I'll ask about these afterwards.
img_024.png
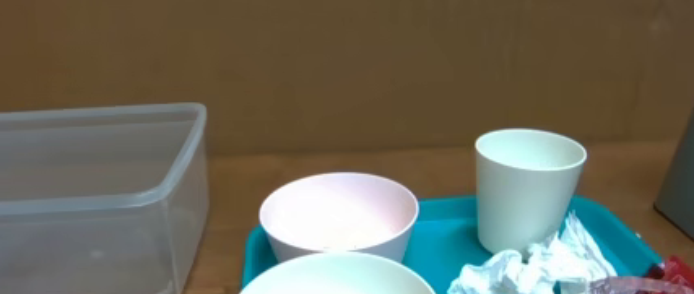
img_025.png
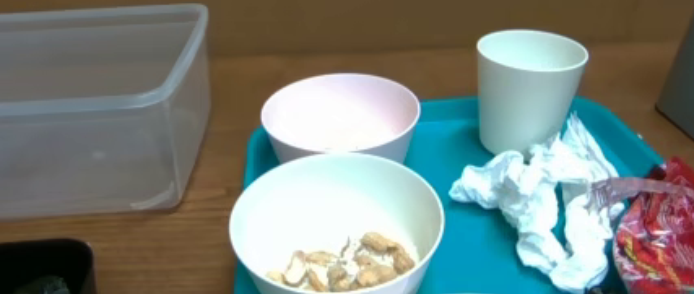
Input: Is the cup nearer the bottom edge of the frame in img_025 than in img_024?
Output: No.
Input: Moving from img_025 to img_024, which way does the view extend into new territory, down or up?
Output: Up.
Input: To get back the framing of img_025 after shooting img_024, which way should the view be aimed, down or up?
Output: Down.
